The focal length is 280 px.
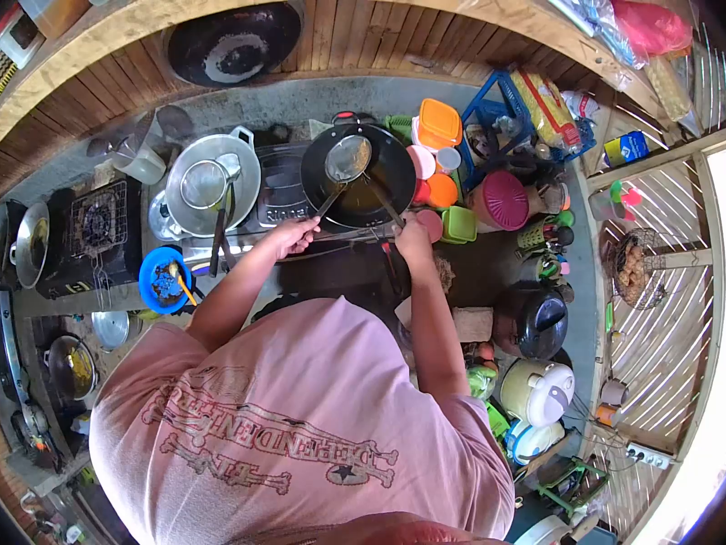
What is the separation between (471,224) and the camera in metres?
0.891

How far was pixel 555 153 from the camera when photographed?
32.84 inches

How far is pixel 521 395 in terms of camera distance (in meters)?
0.867

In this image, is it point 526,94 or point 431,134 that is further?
point 431,134

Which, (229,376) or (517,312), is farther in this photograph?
(517,312)

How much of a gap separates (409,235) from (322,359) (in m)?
0.386

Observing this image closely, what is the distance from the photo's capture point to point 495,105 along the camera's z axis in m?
0.841

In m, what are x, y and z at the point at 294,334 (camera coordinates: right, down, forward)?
(-0.085, 0.077, 0.332)

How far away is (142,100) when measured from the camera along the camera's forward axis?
51.9 cm

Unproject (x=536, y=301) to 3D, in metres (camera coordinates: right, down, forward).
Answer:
(0.589, 0.102, 0.814)

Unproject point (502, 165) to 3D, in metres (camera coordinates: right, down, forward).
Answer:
(0.566, -0.425, 0.960)

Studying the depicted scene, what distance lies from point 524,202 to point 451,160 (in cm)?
31.4

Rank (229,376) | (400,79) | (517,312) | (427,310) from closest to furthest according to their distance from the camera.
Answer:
(229,376)
(427,310)
(400,79)
(517,312)

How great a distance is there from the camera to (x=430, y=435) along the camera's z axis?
0.265m

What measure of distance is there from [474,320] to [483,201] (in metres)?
0.422

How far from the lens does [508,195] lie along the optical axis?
0.857 m

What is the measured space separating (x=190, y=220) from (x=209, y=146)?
225mm

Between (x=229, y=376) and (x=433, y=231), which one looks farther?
(x=433, y=231)

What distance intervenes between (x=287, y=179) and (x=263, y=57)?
0.527m

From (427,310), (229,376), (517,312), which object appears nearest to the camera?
(229,376)

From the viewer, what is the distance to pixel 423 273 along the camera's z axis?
563 mm

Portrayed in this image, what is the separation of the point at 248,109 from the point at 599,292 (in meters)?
1.425

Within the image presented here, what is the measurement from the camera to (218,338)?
41.9 cm
